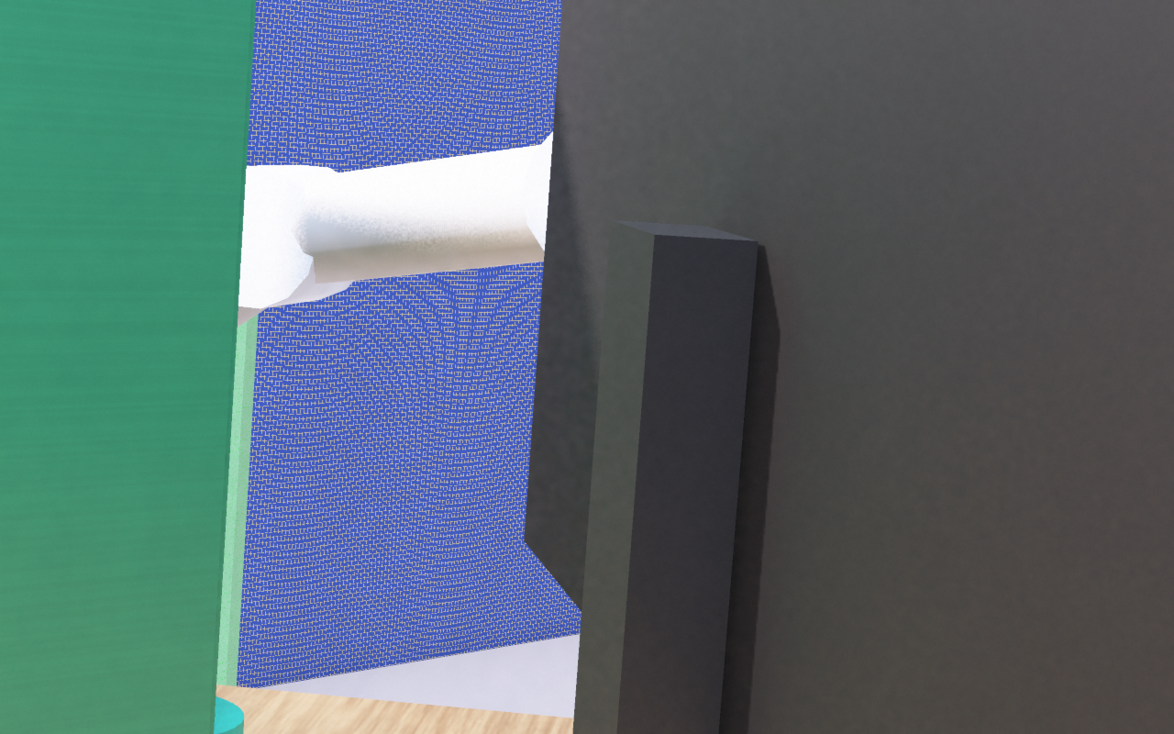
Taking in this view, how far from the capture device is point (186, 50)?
36.17 inches

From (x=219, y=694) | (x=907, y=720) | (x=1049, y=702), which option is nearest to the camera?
(x=1049, y=702)

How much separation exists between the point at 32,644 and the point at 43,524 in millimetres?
44

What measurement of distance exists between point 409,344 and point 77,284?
391.6 cm

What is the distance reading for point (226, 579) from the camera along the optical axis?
340.2 cm

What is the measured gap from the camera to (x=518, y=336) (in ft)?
16.532

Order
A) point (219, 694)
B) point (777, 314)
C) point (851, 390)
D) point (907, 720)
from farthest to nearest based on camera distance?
point (219, 694) > point (777, 314) > point (851, 390) > point (907, 720)

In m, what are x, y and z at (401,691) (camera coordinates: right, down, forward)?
(-0.349, 0.609, 4.688)

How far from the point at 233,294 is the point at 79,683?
0.156m

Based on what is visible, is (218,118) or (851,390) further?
(218,118)

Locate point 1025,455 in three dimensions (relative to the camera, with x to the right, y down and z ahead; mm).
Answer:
(72, 15, 412)

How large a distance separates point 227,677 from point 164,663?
2.516 m

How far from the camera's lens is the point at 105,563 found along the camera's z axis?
3.030 feet

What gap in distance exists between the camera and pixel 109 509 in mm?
922

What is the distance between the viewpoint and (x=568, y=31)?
869 millimetres

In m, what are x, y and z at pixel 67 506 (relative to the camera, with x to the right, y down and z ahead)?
(-0.189, 0.051, 0.909)

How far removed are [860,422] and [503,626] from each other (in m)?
4.647

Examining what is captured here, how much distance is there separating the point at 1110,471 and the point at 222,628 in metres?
3.106

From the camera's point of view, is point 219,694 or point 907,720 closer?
point 907,720

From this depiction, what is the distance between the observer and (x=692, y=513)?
23.34 inches

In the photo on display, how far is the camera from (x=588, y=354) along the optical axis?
2.627ft

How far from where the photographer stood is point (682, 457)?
59.1 cm
